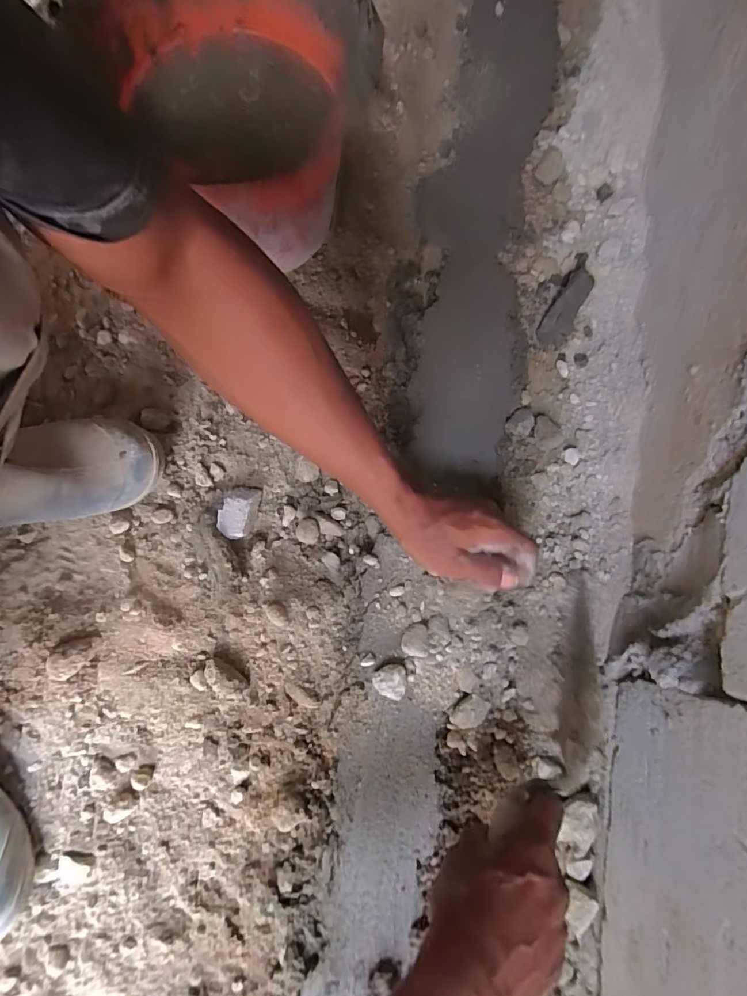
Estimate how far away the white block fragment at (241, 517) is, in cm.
47.5
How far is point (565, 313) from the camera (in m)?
0.519
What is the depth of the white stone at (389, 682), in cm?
41.5
